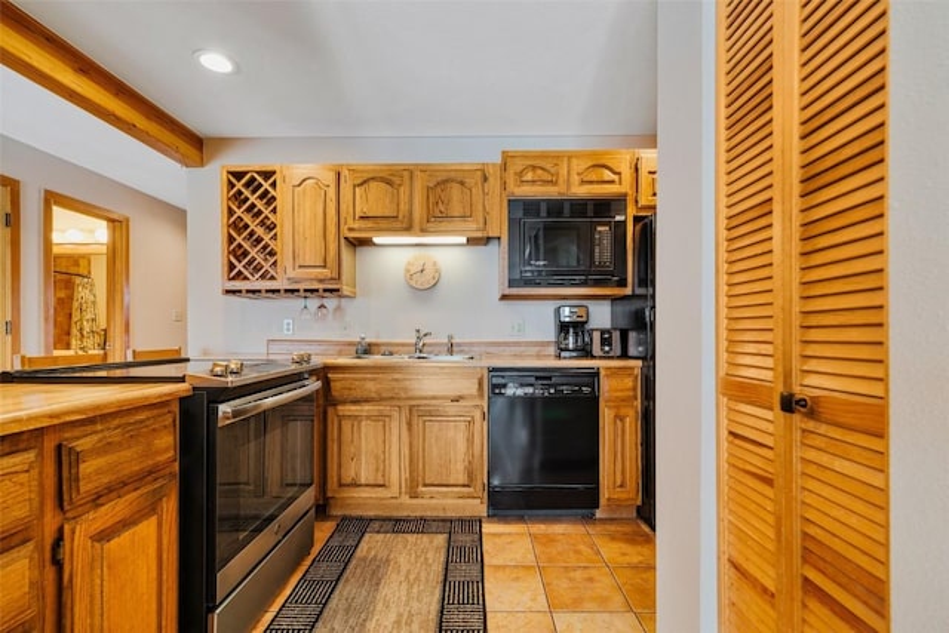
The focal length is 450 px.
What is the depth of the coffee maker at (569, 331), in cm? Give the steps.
Edges: (571, 304), (572, 358)
Physical size ≈ 35.5 cm
Apparent size = √((572 - 571)² + (358 - 304)²) = 54 px
Depth = focal length × physical size / apparent size = 450 × 35.5 / 54 = 295.8 cm
